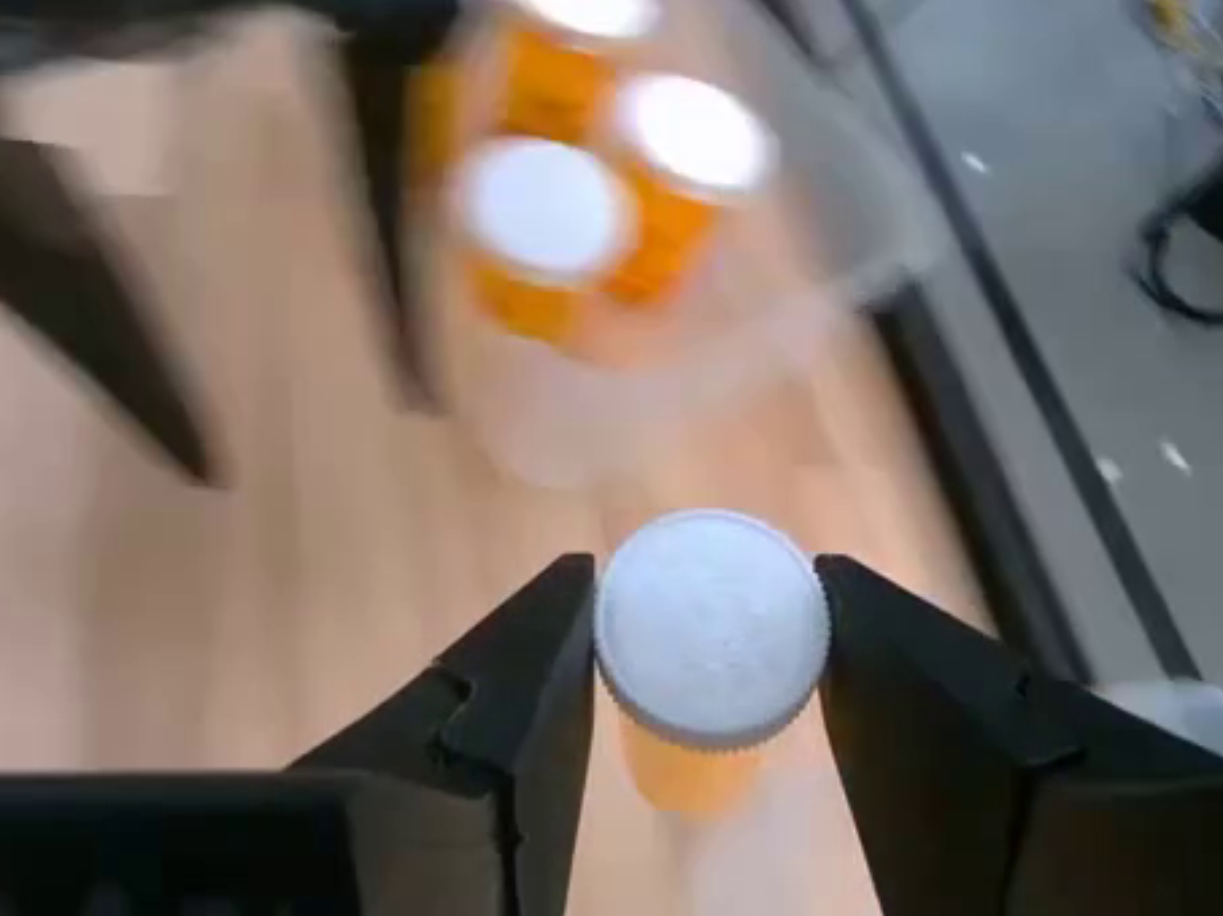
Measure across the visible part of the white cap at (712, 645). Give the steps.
Physical size ~ 2.6 cm
Opposite edges: (712, 512), (712, 749)
Size in pixels = 749 - 512 = 237 px
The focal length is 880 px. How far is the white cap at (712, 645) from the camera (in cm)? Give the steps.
Distance from the camera = focal length * physical size / size in pixels = 880 * 2.6 / 237 = 9.7 cm
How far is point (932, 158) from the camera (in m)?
1.736
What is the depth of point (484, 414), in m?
0.277
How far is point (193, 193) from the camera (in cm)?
28.9
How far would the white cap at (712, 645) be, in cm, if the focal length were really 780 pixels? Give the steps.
Distance from the camera = focal length * physical size / size in pixels = 780 * 2.6 / 237 = 8.6 cm
